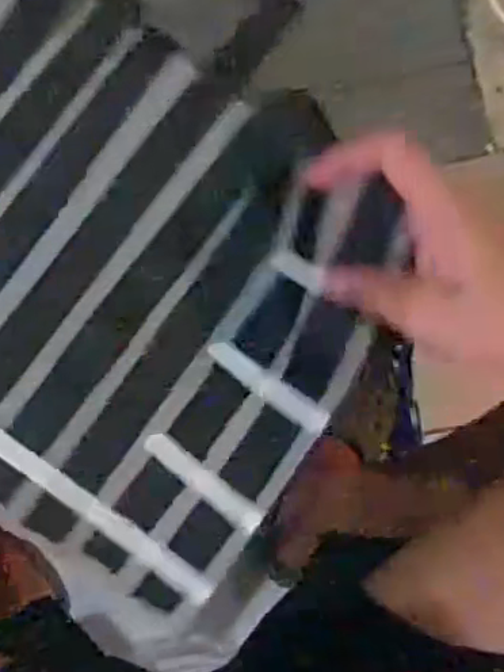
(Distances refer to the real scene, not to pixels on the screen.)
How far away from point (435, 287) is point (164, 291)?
0.489ft

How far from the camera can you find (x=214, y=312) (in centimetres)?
46.3

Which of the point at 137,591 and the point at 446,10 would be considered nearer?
the point at 137,591

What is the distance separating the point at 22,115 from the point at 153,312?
0.451ft

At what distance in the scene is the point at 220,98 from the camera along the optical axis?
0.491m

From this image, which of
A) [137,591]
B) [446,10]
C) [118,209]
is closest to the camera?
[137,591]

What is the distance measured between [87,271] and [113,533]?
0.489 feet

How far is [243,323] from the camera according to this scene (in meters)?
0.460

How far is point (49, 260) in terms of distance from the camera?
18.00 inches

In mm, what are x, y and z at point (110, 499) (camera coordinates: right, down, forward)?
(-78, 89, 430)

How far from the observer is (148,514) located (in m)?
0.432

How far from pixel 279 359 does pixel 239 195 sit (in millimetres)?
96

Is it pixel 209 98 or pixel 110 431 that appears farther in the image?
pixel 209 98

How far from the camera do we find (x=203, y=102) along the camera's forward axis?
494 mm

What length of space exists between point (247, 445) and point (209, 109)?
197 millimetres

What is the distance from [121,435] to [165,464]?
0.030 m

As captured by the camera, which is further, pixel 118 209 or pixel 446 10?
pixel 446 10

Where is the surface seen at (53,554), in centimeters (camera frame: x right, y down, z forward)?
(-10.9, 12.0, 42.3)

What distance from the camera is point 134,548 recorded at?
0.424 m

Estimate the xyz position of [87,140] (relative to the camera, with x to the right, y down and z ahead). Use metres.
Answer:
(-0.097, -0.113, 0.479)

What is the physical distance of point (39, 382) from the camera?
1.441ft

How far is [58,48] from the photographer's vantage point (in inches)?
18.95

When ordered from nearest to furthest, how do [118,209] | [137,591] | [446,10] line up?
[137,591] → [118,209] → [446,10]
